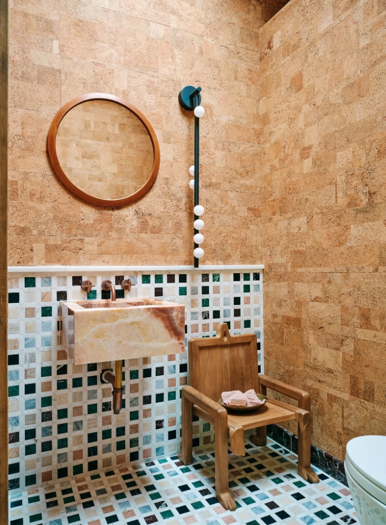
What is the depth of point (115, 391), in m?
1.717
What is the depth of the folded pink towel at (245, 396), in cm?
187.1
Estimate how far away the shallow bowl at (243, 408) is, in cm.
182.8
